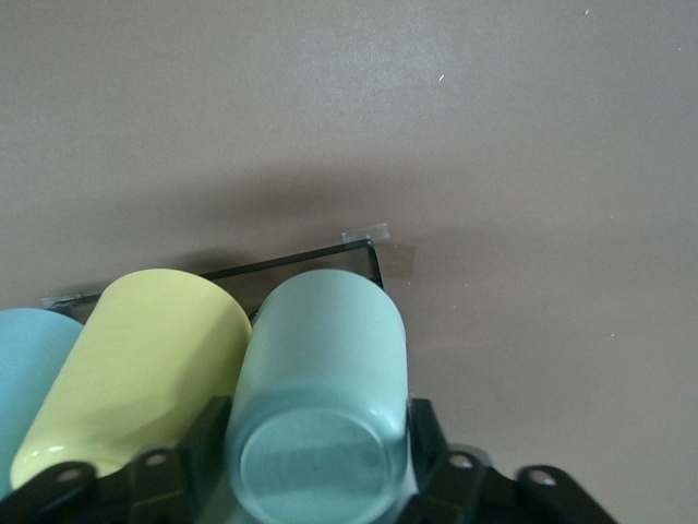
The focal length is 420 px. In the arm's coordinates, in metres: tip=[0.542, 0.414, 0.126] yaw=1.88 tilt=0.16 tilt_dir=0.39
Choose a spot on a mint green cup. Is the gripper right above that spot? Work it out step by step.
Mint green cup: pixel (317, 372)
Going straight down, the gripper lands at: (323, 417)
Error right in the picture ~ 0.001 m
Error up in the picture ~ 0.034 m
Picture right, in the arm's axes = (cos(yaw), sin(yaw)) = (cos(1.88), sin(1.88)) = (-0.304, 0.953)
Picture up, in the arm's axes = (-sin(yaw), cos(yaw)) = (-0.953, -0.304)
Move = error right * picture right + error up * picture up = 0.001 * (-0.304, 0.953) + 0.034 * (-0.953, -0.304) = (-0.033, -0.009) m
Goal = tip + move = (0.542, 0.414) + (-0.033, -0.009) = (0.509, 0.405) m
Distance to move = sqrt((-0.033)**2 + (-0.009)**2) = 0.034 m
Lined up (within 0.02 m)? 0.034 >= 0.02, so no
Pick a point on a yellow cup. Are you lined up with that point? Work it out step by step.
Yellow cup: pixel (143, 361)
Going straight down, the gripper lands at: (323, 417)
Error right in the picture ~ -0.063 m
Error up in the picture ~ 0.029 m
Picture right, in the arm's axes = (cos(yaw), sin(yaw)) = (cos(1.88), sin(1.88)) = (-0.304, 0.953)
Picture up, in the arm's axes = (-sin(yaw), cos(yaw)) = (-0.953, -0.304)
Move = error right * picture right + error up * picture up = -0.063 * (-0.304, 0.953) + 0.029 * (-0.953, -0.304) = (-0.008, -0.069) m
Goal = tip + move = (0.542, 0.414) + (-0.008, -0.069) = (0.534, 0.345) m
Distance to move = sqrt((-0.008)**2 + (-0.069)**2) = 0.069 m
Lined up (within 0.02 m)? 0.069 >= 0.02, so no
